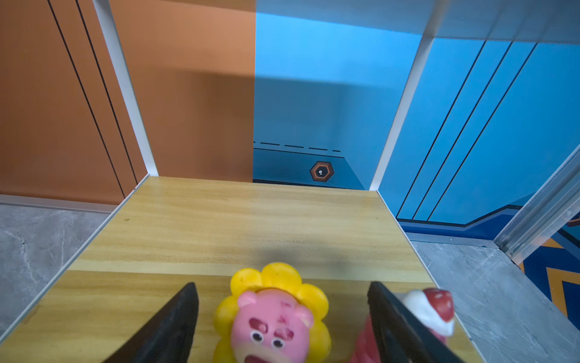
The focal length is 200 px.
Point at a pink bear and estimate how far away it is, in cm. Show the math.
Pixel: (272, 323)
Endpoints: (232, 325), (312, 325)
Size in the image = 312 - 232 = 80 px
True size ≈ 3.6 cm
Depth = focal length · true size / size in the image = 200 · 3.6 / 80 = 9.0 cm
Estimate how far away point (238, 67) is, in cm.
30.7
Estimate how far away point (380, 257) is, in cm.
18.6
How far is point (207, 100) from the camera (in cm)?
33.3
